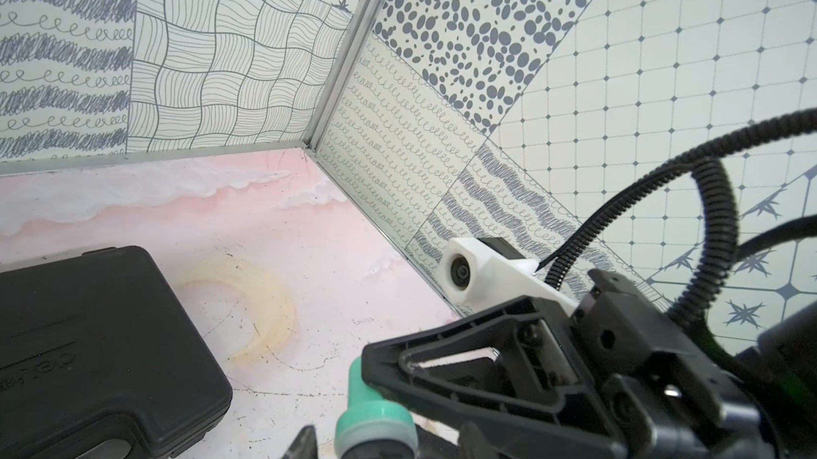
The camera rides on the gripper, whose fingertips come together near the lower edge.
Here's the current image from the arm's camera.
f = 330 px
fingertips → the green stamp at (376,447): 0.007 m
